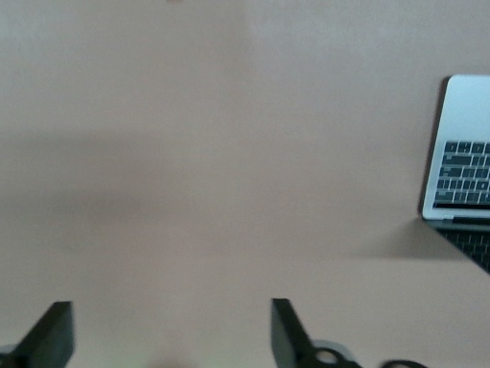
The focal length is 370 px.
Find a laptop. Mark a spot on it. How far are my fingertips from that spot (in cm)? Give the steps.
Where the fingertips would meet: pixel (173, 310), depth ≈ 16.4 cm
Laptop: pixel (460, 203), depth ≈ 54.9 cm
Ahead = object depth - fingertip depth = 54.9 - 16.4 = 38.5 cm
Right of the fingertips ≈ 40.4 cm
Down from the fingertips ≈ -1.2 cm
Distance = sqrt(ahead^2 + right^2 + down^2) = sqrt(38.5^2 + 40.4^2 + (-1.2)^2) = 55.8 cm
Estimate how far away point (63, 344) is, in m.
0.142
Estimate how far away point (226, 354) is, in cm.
64.1
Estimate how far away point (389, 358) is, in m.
0.627
